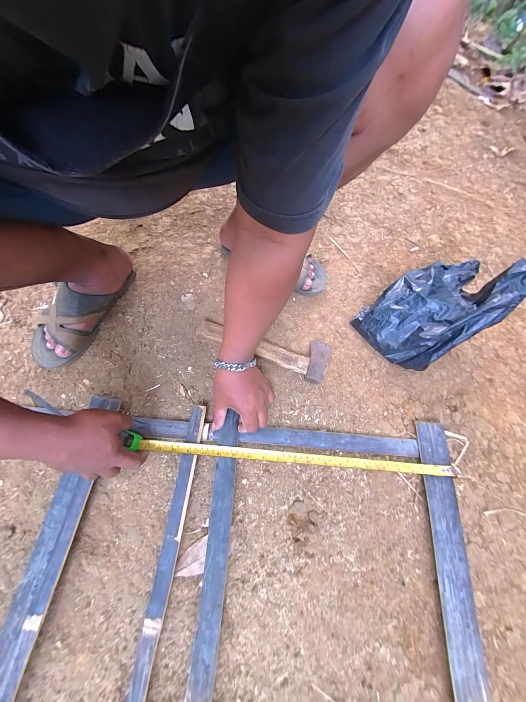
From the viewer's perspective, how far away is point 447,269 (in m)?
0.516

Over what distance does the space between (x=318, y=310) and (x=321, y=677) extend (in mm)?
593

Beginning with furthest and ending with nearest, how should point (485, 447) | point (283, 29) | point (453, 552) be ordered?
point (485, 447), point (453, 552), point (283, 29)

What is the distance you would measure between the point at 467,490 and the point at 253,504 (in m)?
0.376

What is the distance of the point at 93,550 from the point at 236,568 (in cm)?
22.3

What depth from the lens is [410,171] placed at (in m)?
0.769

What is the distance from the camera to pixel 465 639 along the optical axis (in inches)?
13.87

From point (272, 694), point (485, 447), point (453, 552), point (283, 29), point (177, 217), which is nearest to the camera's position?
point (283, 29)

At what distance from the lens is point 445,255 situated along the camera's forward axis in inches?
26.00

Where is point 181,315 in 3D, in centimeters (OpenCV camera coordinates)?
(-17.6, -7.6, 55.0)

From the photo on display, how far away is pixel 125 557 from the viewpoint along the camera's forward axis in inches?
15.32

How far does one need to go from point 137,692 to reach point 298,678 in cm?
21.1

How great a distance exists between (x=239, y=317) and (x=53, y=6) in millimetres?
267

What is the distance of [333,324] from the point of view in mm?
568

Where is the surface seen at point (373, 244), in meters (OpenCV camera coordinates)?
(0.290, -0.280, 0.666)

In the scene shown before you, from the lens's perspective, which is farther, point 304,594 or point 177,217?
point 177,217

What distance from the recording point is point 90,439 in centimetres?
32.3

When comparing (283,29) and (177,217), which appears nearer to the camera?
(283,29)

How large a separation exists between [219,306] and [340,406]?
1.084ft

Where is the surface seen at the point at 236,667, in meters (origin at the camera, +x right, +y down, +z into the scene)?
(-0.036, 0.436, 0.350)

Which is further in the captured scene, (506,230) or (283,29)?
(506,230)

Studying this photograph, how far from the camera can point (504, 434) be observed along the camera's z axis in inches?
19.01

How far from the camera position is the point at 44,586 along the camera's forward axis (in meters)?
0.353
